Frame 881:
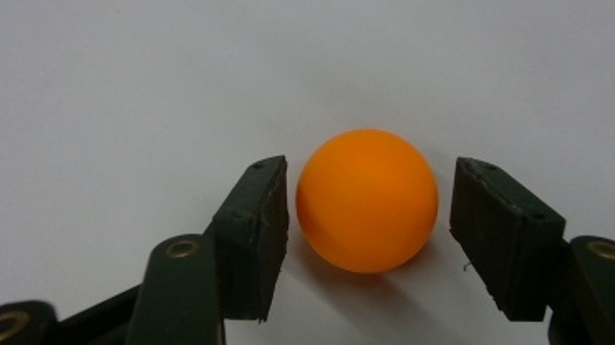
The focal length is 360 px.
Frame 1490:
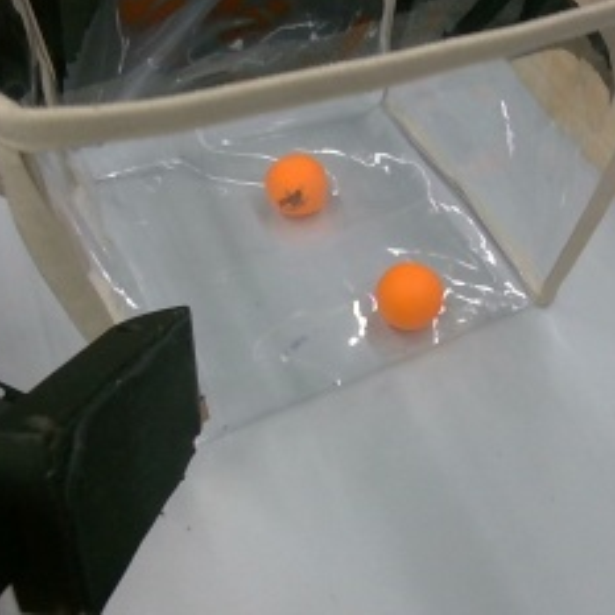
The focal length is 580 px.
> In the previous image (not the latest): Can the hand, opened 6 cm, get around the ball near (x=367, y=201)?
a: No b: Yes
b
